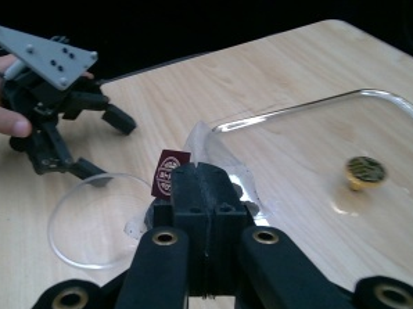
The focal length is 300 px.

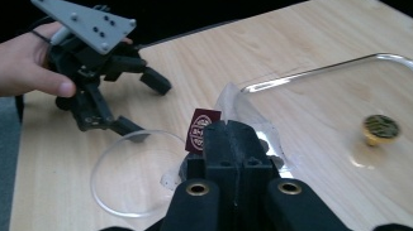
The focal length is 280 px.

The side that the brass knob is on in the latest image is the right.
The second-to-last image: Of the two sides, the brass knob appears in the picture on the right.
